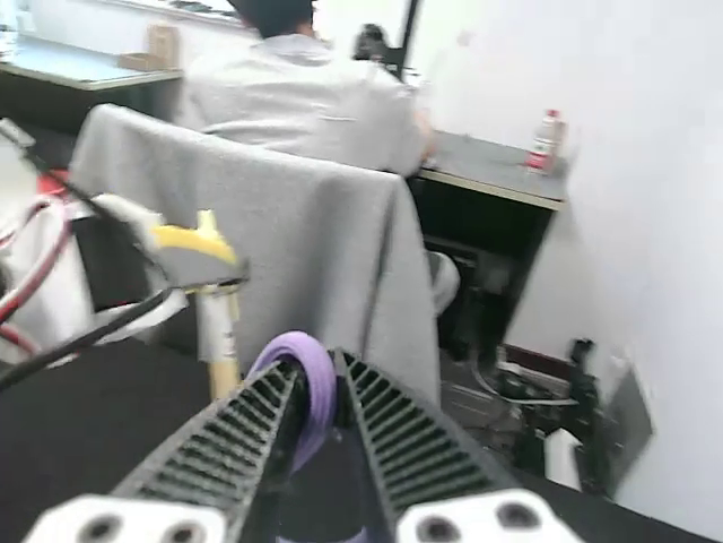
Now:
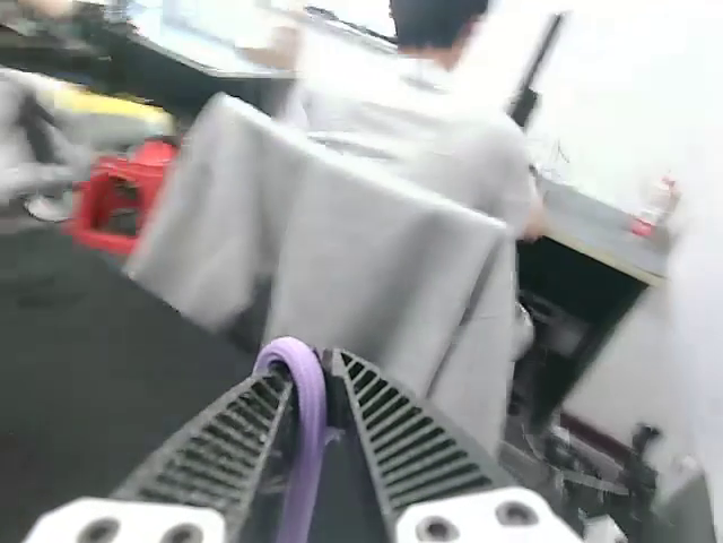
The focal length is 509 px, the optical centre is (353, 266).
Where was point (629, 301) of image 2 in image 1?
[540, 230]
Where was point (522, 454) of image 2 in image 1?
[477, 393]
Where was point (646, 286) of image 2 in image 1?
[551, 212]
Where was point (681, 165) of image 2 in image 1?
[560, 96]
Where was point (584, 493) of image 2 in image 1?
[538, 413]
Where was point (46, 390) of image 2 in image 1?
out of view
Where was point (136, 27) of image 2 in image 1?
[2, 55]
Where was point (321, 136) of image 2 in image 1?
[216, 129]
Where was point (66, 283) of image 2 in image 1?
out of view
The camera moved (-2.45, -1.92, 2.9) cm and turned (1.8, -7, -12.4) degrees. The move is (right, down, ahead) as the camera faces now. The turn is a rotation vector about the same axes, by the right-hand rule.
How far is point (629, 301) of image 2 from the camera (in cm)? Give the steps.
Match in image 1: (540, 230)
Lens distortion: small
Corrected for the turn = (540, 230) rotated by (-1.8, 7, 12.4) degrees = (616, 295)
Parallax in x = 616 - 629 = -13 px
Pixels from centre = 616 - 353 = 263 px
Depth = (focal length · move right - pixels from centre · move ahead) / parallax = (509 · (-2.45) - 263 · 2.9) / (-13) = (-1247.05 - 762.7) / (-13) = -2009.75 / (-13) = 154.6 cm
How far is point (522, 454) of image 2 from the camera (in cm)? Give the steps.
Match in image 1: (477, 393)
Lens distortion: small
Corrected for the turn = (477, 393) rotated by (-1.8, 7, 12.4) degrees = (512, 447)
Parallax in x = 512 - 522 = -10 px
Pixels from centre = 512 - 353 = 159 px
Depth = (focal length · move right - pixels from centre · move ahead) / parallax = (509 · (-2.45) - 159 · 2.9) / (-10) = (-1247.05 - 461.1) / (-10) = -1708.15 / (-10) = 170.8 cm
